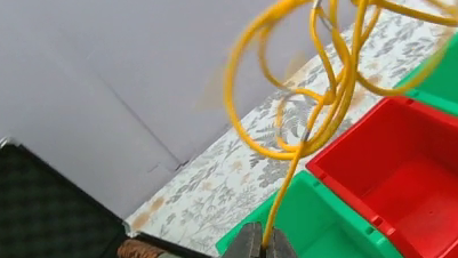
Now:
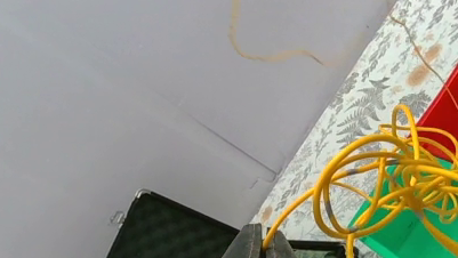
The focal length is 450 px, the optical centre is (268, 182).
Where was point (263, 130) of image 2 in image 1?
[178, 113]
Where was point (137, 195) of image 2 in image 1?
[1, 144]
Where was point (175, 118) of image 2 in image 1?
[79, 70]
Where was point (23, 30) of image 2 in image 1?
out of view
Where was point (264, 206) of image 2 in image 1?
[157, 195]
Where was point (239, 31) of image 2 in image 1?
out of view
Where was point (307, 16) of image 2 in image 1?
[258, 6]
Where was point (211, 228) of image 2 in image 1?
[82, 204]
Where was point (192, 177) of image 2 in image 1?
[83, 142]
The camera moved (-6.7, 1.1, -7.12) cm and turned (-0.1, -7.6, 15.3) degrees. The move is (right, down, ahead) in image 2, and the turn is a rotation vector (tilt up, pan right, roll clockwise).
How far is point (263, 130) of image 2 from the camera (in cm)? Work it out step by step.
In image 1: (178, 113)
Lens distortion: small
Without the rotation = (178, 113) rotated by (0.1, 7.6, -15.3) degrees = (223, 131)
Shift in x = 223 - 263 = -40 px
Pixels from centre = 223 - 268 = -45 px
Depth = (focal length × move right - pixels from centre × move ahead) / shift = (450 × (-6.7) - (-45) × (-7.12)) / (-40) = (-3015 - 320.4) / (-40) = -3335.4 / (-40) = 83.4 cm
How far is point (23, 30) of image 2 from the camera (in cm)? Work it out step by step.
In image 1: out of view, so can't triangulate
Depth by eye ≈ 64.4 cm
